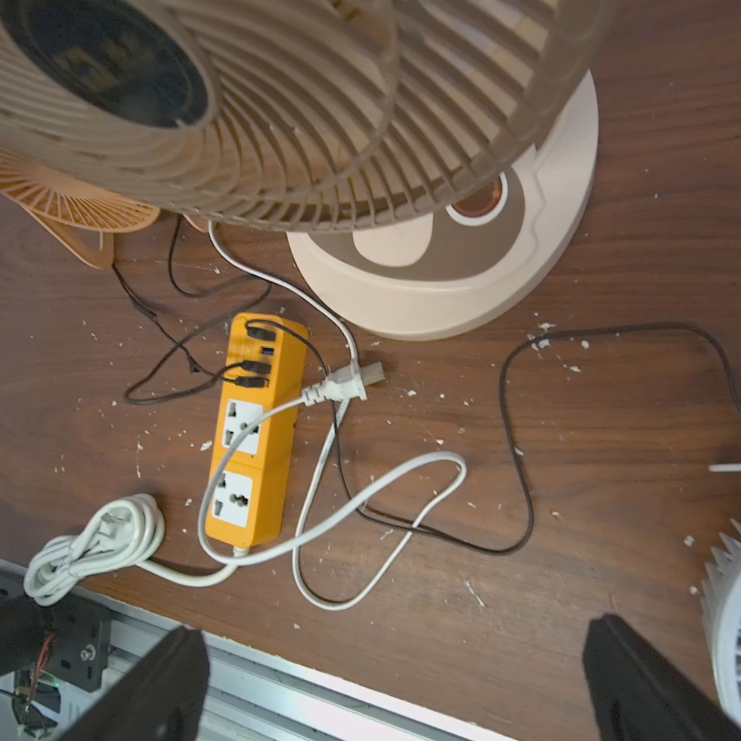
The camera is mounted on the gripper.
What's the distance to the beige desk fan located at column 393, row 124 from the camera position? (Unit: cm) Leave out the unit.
11.5
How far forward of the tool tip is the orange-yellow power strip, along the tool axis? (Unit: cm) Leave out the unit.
18.0
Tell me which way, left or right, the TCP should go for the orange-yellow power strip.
left
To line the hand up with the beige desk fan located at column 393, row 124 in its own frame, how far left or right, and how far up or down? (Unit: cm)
0.4 right and 9.6 up
